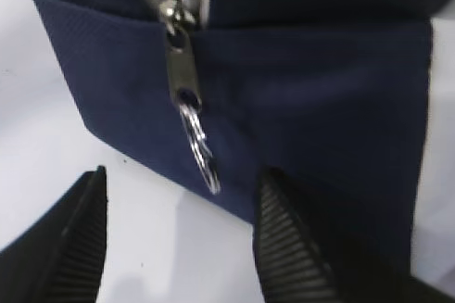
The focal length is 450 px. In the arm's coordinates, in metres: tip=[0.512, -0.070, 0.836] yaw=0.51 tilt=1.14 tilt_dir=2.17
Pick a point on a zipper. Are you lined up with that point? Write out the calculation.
Zipper: pixel (178, 11)
Going straight down, the gripper lands at: (208, 283)
Gap right in the image ≈ 0.008 m (measured in the arm's xy plane; from this camera angle, the point appears left of the landing spot)
Gap up in the image ≈ 0.024 m
Image right, in the arm's axes = (cos(yaw), sin(yaw)) = (cos(0.51), sin(0.51)) = (0.873, 0.488)
Image up, in the arm's axes = (-sin(yaw), cos(yaw)) = (-0.488, 0.873)
Move = gap right * image right + gap up * image up = 0.008 * (0.873, 0.488) + 0.024 * (-0.488, 0.873) = (-0.005, 0.025) m
Goal = tip + move = (0.512, -0.070) + (-0.005, 0.025) = (0.507, -0.045) m
Length of the move = sqrt((-0.005)^2 + 0.025^2) = 0.025 m
Lined up (within 0.02 m)? 0.025 >= 0.02, so no
